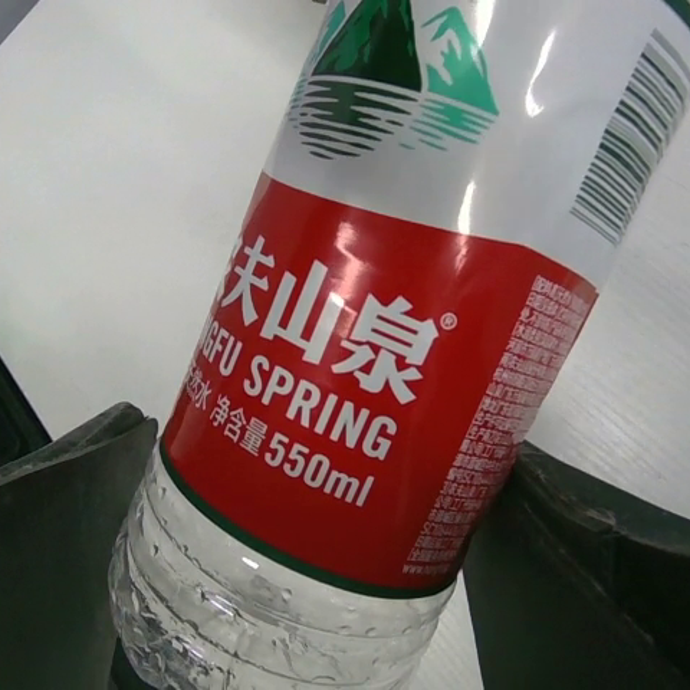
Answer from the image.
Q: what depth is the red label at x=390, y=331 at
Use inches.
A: Approximately 3.3 inches.
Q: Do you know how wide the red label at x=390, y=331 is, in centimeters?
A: Approximately 5.1 centimeters.
